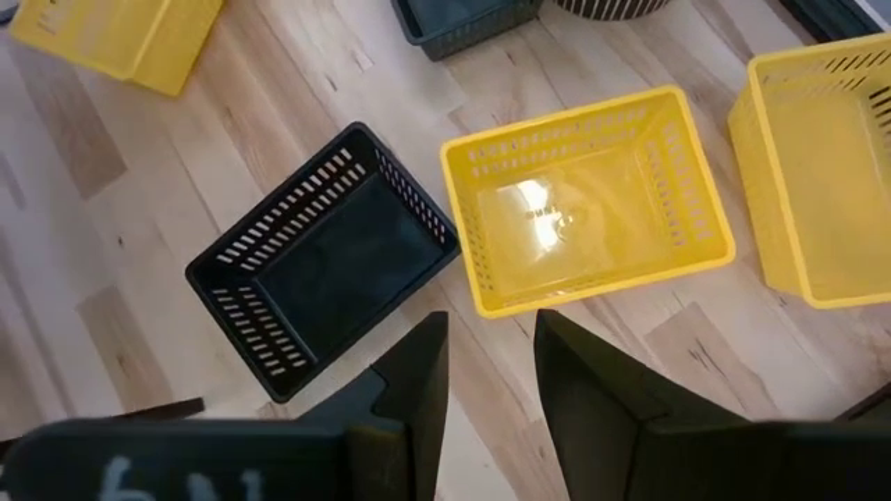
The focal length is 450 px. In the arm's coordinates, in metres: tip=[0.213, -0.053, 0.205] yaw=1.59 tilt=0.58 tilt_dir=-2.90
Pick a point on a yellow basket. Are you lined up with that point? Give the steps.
Yellow basket: pixel (586, 203)
Where the gripper would land: (510, 341)
Gap right in the image ≈ 0.057 m
Gap up in the image ≈ 0.098 m
Image right, in the arm's axes = (cos(yaw), sin(yaw)) = (cos(1.59), sin(1.59)) = (-0.019, 1.000)
Image up, in the arm's axes = (-sin(yaw), cos(yaw)) = (-1.000, -0.019)
Move = gap right × image right + gap up × image up = 0.057 × (-0.019, 1.000) + 0.098 × (-1.000, -0.019) = (-0.099, 0.055) m
New position = tip + move = (0.213, -0.053) + (-0.099, 0.055) = (0.114, 0.002) m
Length of the move = √((-0.099)² + 0.055²) = 0.113 m
Lined up (within 0.02 m)? 0.113 ≥ 0.02, so no
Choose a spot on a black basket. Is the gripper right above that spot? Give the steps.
Black basket: pixel (468, 21)
Where the gripper would land: (510, 341)
Gap right in the image ≈ -0.023 m
Gap up in the image ≈ 0.217 m
Image right, in the arm's axes = (cos(yaw), sin(yaw)) = (cos(1.59), sin(1.59)) = (-0.019, 1.000)
Image up, in the arm's axes = (-sin(yaw), cos(yaw)) = (-1.000, -0.019)
Move = gap right × image right + gap up × image up = -0.023 × (-0.019, 1.000) + 0.217 × (-1.000, -0.019) = (-0.217, -0.027) m
New position = tip + move = (0.213, -0.053) + (-0.217, -0.027) = (-0.004, -0.080) m
Length of the move = √((-0.217)² + (-0.027)²) = 0.219 m
Lined up (within 0.02 m)? 0.219 ≥ 0.02, so no
